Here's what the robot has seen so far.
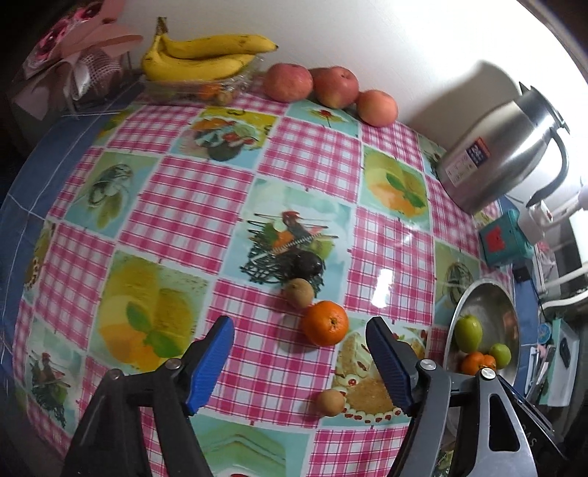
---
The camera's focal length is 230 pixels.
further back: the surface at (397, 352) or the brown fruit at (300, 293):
the brown fruit at (300, 293)
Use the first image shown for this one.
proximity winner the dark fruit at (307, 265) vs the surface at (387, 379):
the surface at (387, 379)
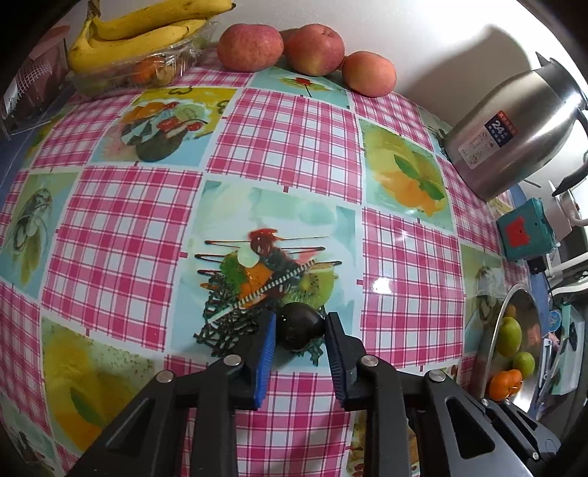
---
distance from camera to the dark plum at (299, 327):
11.6cm
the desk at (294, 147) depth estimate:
17.0cm
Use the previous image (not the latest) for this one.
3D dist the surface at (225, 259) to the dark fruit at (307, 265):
7.8cm
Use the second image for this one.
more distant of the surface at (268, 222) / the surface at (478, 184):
the surface at (478, 184)
